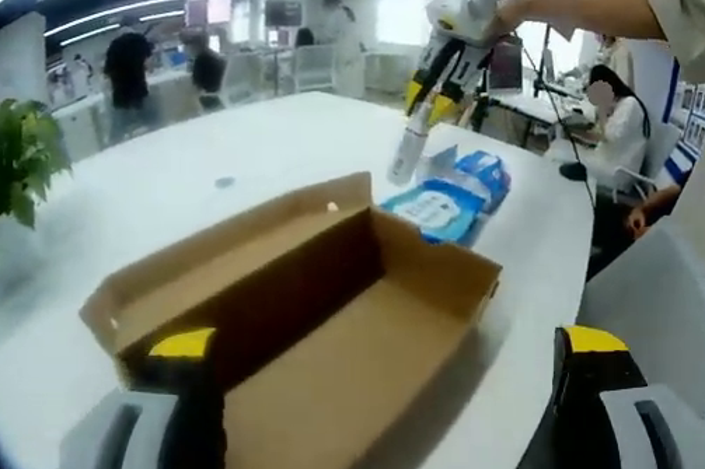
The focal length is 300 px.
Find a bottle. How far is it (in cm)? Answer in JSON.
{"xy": [411, 147], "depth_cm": 39.0}
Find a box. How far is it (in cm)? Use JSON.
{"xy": [339, 312], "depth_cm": 29.3}
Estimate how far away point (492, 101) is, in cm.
89.4
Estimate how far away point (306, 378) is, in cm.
22.2
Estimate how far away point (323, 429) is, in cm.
18.2
